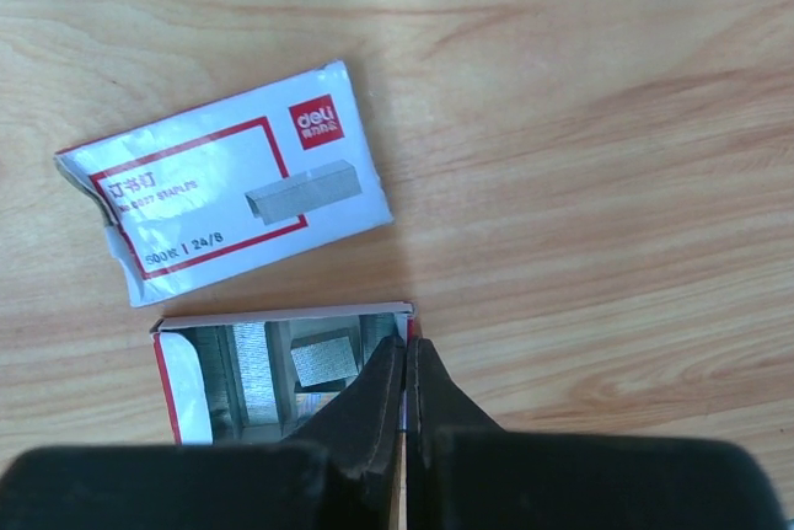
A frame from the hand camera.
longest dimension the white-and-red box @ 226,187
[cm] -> 6.3 cm
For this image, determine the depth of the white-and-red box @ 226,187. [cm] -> 12.1 cm
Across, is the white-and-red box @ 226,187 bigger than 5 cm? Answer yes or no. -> No
